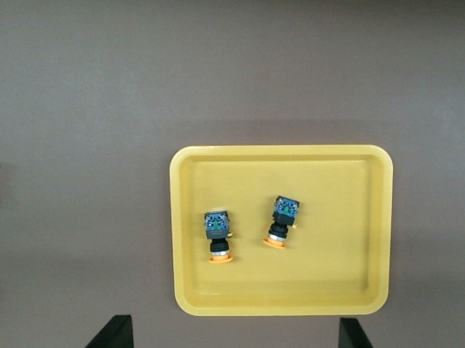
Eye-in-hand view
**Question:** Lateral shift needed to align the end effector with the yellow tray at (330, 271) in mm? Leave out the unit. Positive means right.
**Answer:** 125

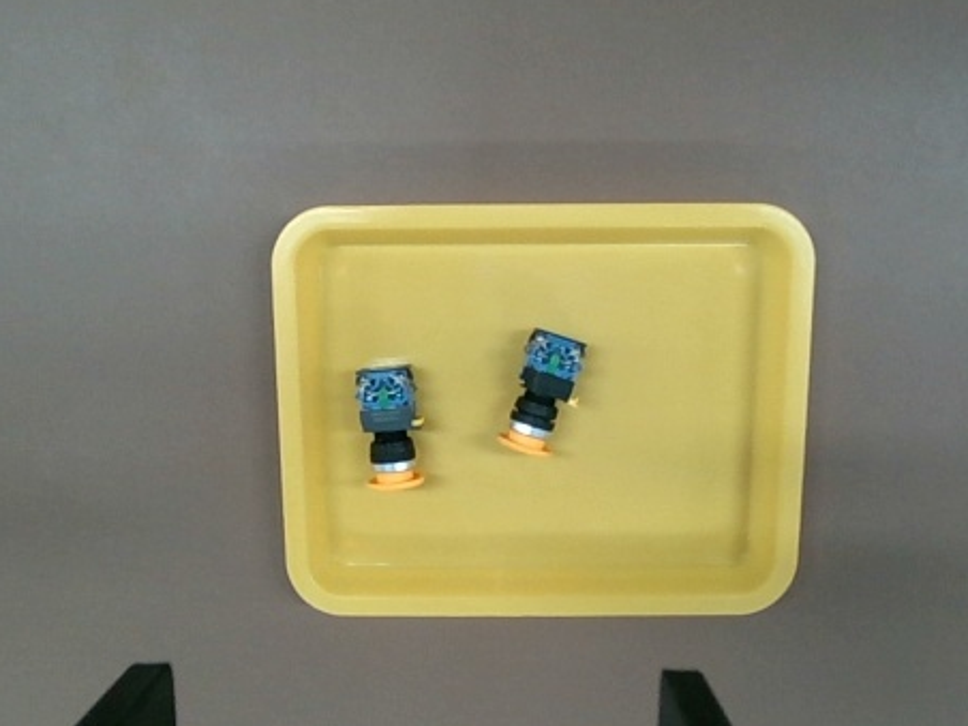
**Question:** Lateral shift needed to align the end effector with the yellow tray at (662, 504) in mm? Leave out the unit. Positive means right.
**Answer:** 138

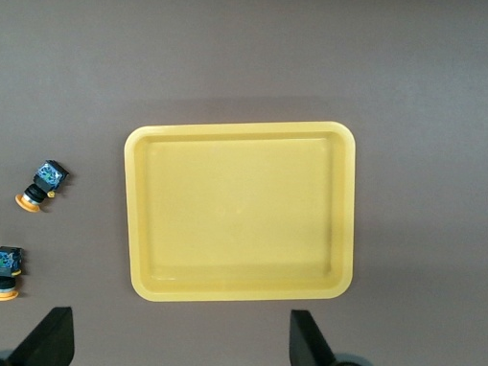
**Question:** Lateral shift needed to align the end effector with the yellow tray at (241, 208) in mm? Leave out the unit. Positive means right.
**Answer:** 62

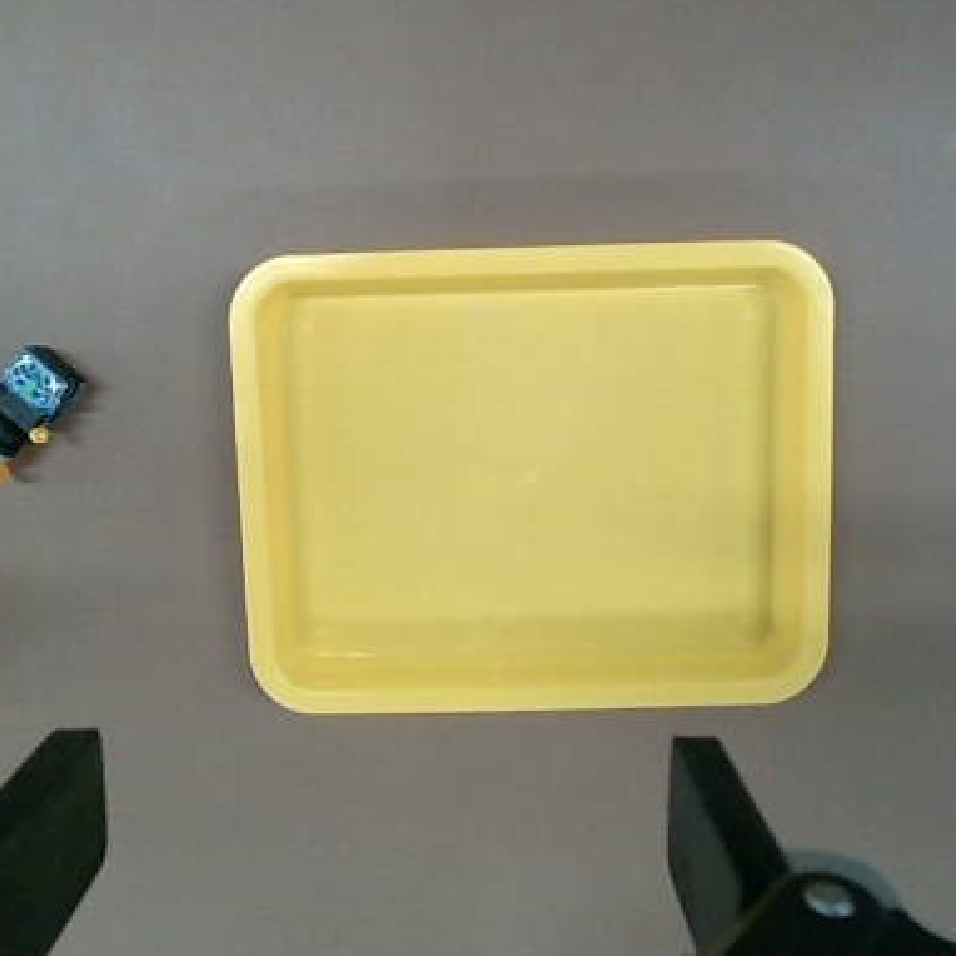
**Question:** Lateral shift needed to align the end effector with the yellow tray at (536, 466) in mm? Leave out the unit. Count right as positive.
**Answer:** 59

